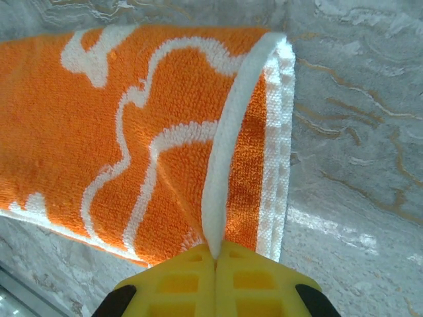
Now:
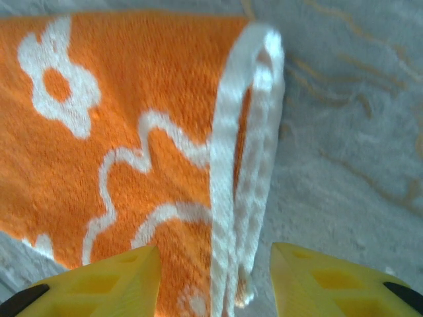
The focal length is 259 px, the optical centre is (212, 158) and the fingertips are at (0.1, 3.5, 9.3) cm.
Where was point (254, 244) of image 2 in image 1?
[278, 252]
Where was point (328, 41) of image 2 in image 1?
[319, 89]
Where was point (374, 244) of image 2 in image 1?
[375, 243]
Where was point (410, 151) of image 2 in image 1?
[392, 169]
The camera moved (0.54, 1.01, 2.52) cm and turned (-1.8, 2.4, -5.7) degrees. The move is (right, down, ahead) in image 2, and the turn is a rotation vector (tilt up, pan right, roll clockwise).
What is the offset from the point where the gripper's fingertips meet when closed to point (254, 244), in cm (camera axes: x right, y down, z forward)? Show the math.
Match in image 1: (278, 252)
Lens distortion: small
Corrected for the turn = (278, 252) rotated by (1.8, -2.4, 5.7) degrees = (257, 248)
Parallax in y = 248 − 244 = 4 px, too small to triangulate
Depth by eye ≈ 10.6 cm
Right of the camera = (x − centre x) × depth / focal length = (254 − 212) × 10.6 / 259 = 1.7 cm
Down from the camera = (y − centre y) × depth / focal length = (244 − 158) × 10.6 / 259 = 3.5 cm
From the fingertips = (right, down, depth) − fingertips = (1.7, 3.5, 10.6) − (0.1, 3.5, 9.3) = (1.6, 0.0, 1.3) cm
Would closing now pinch that exact spot? maybe
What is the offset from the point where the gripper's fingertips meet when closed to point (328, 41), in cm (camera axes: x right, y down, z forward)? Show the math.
Match in image 1: (319, 89)
Lens distortion: small
Corrected for the turn = (319, 89) rotated by (1.8, -2.4, 5.7) degrees = (314, 92)
Parallax in y = 92 − 41 = 51 px
Pixels from centre = 92 − 158 = -66 px
Depth = (focal length × move down − pixels from centre × move ahead) / parallax = (259 × 1.01 − (-66) × 2.52) / 51 = (261.59 − (-166.32)) / 51 = 427.91 / 51 = 8.4 cm
Right of the camera = (x − centre x) × depth / focal length = (328 − 212) × 8.4 / 259 = 3.8 cm
Down from the camera = (y − centre y) × depth / focal length = (41 − 158) × 8.4 / 259 = -3.8 cm
From the fingertips = (right, down, depth) − fingertips = (3.8, -3.8, 8.4) − (0.1, 3.5, 9.3) = (3.7, -7.3, -0.9) cm
Would closing now pinch that exact spot? no
